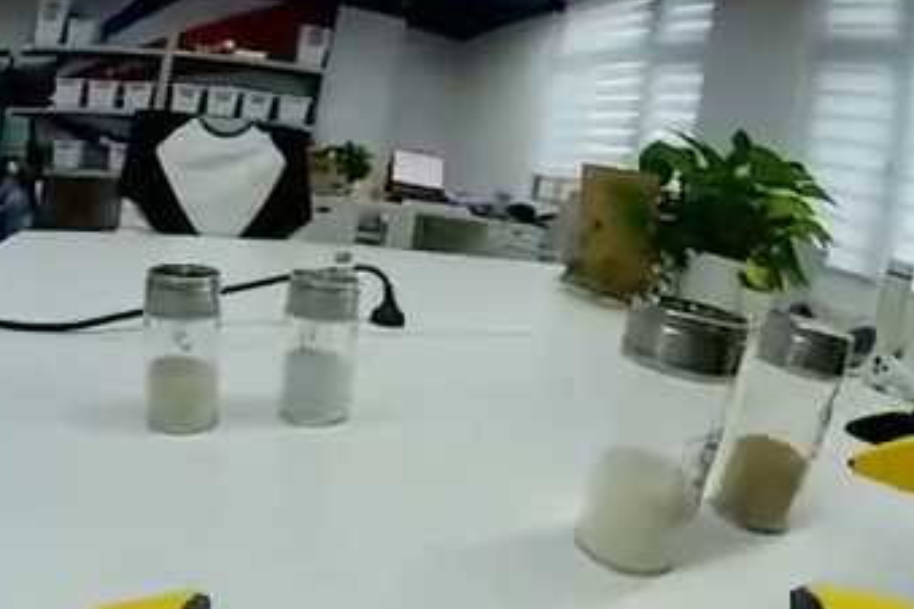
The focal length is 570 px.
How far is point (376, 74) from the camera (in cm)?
463.8
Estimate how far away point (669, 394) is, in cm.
22.5
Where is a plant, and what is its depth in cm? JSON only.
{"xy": [742, 206], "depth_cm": 87.1}
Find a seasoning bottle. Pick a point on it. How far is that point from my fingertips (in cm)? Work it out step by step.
Where the fingertips would meet: at (495, 568), depth ≈ 12.4 cm
Seasoning bottle: at (683, 348), depth ≈ 22.0 cm
Ahead = object depth - fingertip depth = 22.0 - 12.4 = 9.6 cm
Right of the fingertips ≈ 7.3 cm
Down from the fingertips ≈ -5.1 cm
Distance = √(ahead² + right² + down²) = √(9.6² + 7.3² + (-5.1)²) = 13.1 cm
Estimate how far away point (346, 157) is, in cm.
307.7
